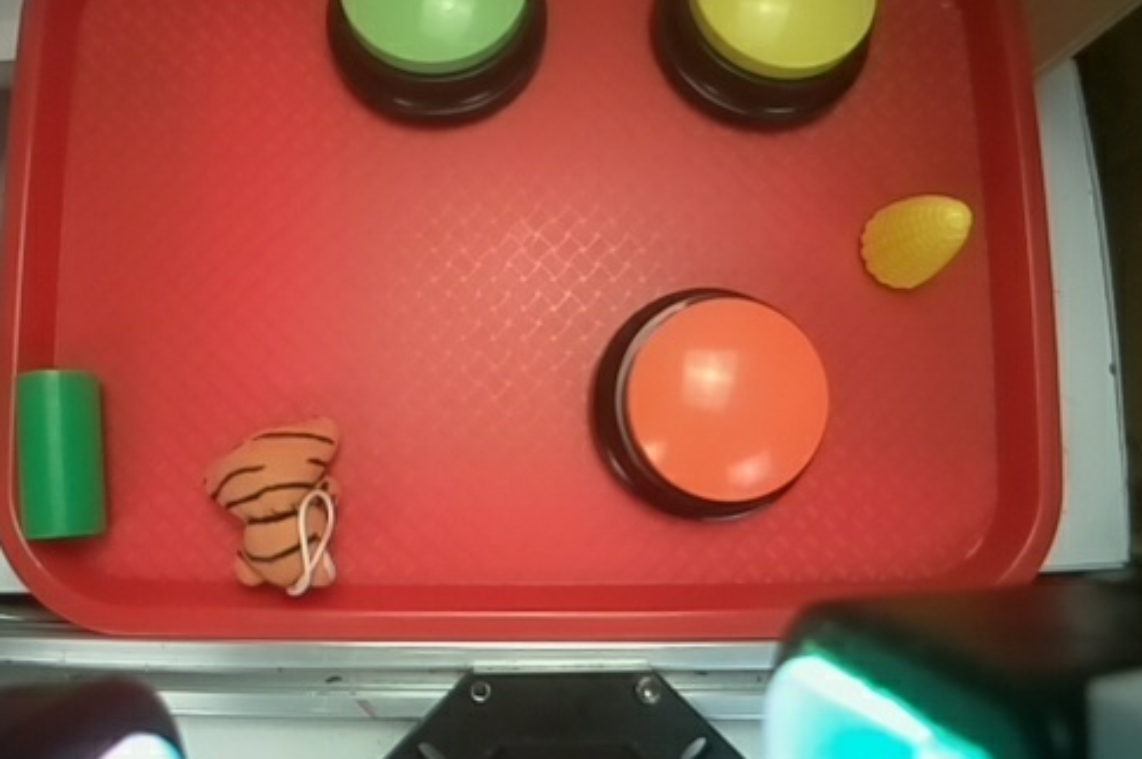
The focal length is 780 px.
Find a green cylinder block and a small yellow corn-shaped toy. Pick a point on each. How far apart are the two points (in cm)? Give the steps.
Green cylinder block: pixel (64, 453), depth ≈ 27.5 cm
Small yellow corn-shaped toy: pixel (915, 242), depth ≈ 27.5 cm
Difference in the image plane ≈ 31.8 cm
Depth difference = 27.5 − 27.5 = 0.0 cm
Straight-line distance = √(difference in the image plane² + depth difference²) = √(31.8² + 0.0²) = 31.8 cm
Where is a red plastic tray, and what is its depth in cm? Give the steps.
Pixel: (479, 176)
Edge pixels: (1, 256), (1047, 260)
Size in the image = √((1047 − 1)² + (260 − 256)²) = 1046 px
Actual size ≈ 40.3 cm
Distance = focal length × actual size ÷ size in the image = 780 × 40.3 ÷ 1046 = 30.1 cm
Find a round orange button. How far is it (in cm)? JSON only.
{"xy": [721, 397], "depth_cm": 26.1}
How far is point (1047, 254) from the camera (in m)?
0.287
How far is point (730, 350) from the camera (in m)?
0.262
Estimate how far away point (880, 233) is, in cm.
28.9
